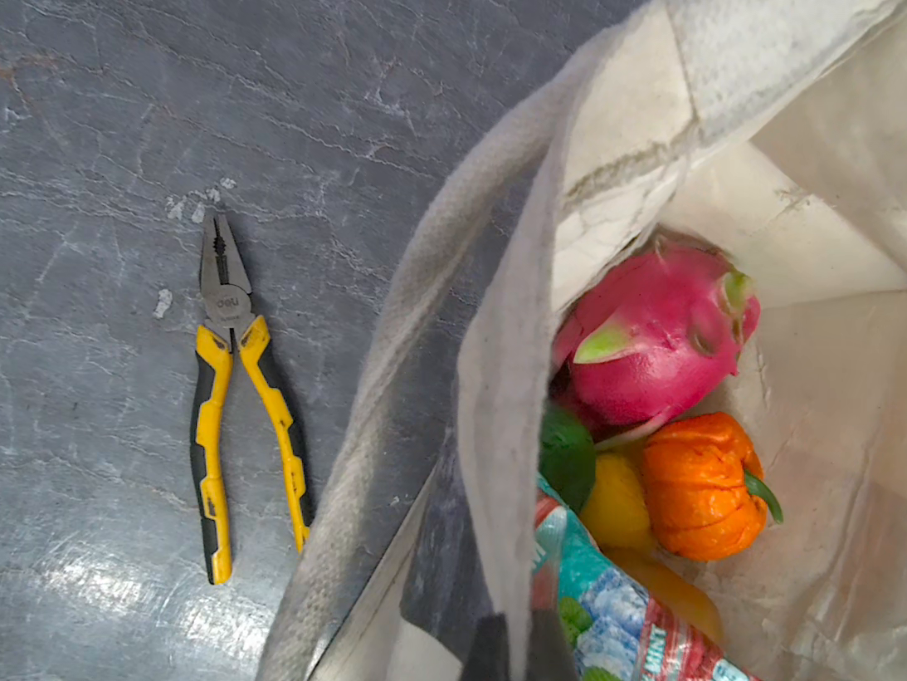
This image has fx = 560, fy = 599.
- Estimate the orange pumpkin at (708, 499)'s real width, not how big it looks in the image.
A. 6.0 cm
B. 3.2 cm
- A.
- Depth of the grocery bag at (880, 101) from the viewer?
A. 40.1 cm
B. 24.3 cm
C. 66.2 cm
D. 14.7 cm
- D.
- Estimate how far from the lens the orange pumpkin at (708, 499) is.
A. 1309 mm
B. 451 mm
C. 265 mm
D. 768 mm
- C.
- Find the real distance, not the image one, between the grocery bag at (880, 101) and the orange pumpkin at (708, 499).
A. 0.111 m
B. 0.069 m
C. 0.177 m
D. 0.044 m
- C.
